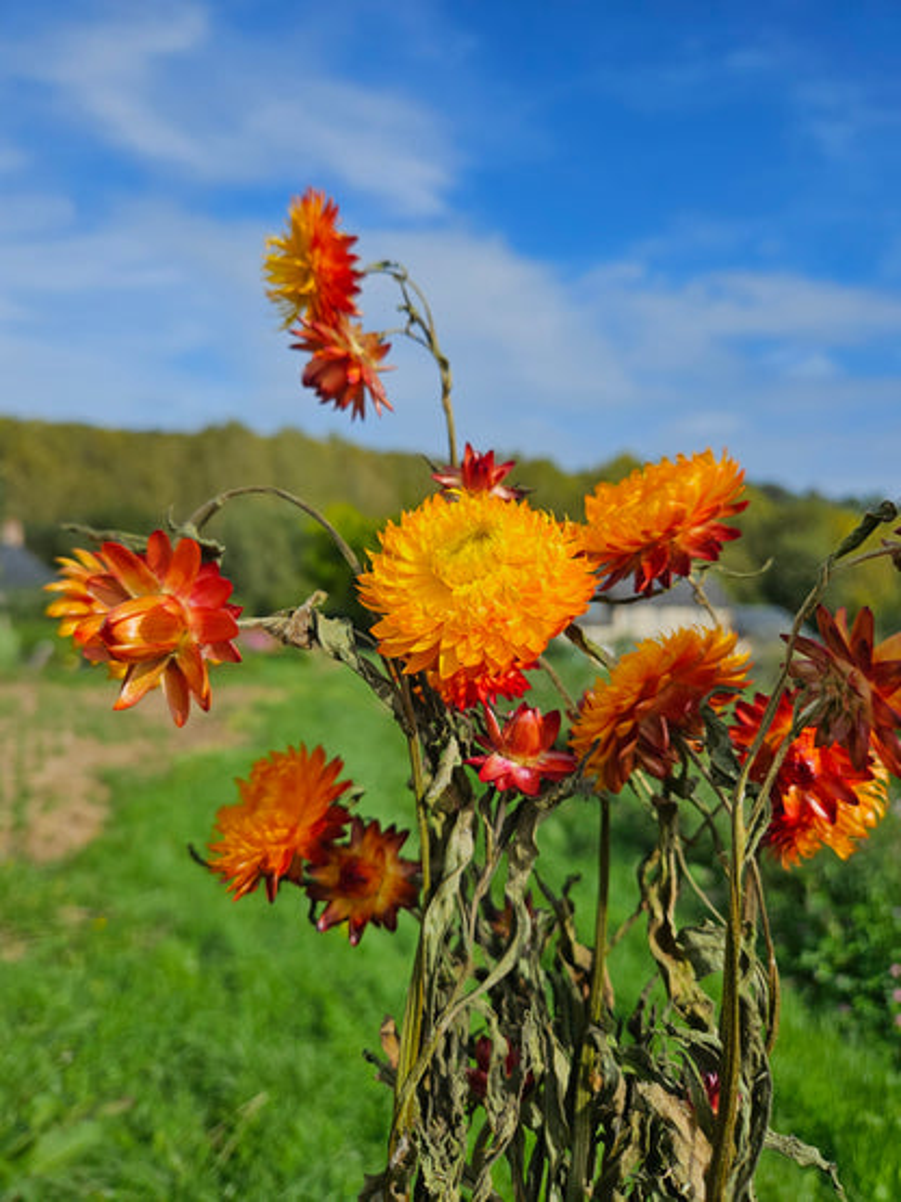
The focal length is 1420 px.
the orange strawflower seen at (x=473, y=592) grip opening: 4.9 centimeters.
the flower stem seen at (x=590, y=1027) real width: 0.4 centimeters.
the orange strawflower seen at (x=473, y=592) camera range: 31.4 centimeters.
